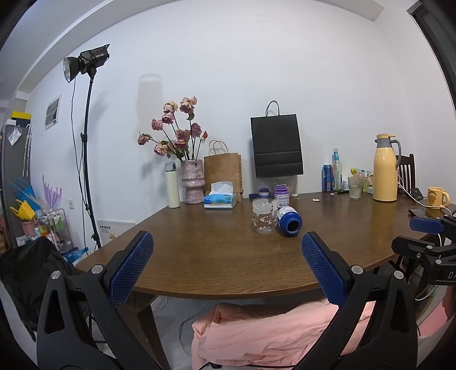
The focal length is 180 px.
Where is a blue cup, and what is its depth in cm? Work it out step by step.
Position in the image: (288, 221)
Opposite edges: (280, 229), (297, 212)
Size in pixels = sqrt((297 - 280)**2 + (229 - 212)**2) = 24 px
True size ~ 6.1 cm
Depth = focal length * true size / size in pixels = 180 * 6.1 / 24 = 45.8 cm
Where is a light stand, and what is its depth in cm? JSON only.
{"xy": [86, 137], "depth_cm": 72.0}
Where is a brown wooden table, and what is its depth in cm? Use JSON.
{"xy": [216, 256], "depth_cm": 36.6}
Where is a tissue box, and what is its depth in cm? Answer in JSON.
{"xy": [219, 198], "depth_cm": 79.0}
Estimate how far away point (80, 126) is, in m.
1.060
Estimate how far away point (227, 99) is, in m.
0.983
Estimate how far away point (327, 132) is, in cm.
95.5
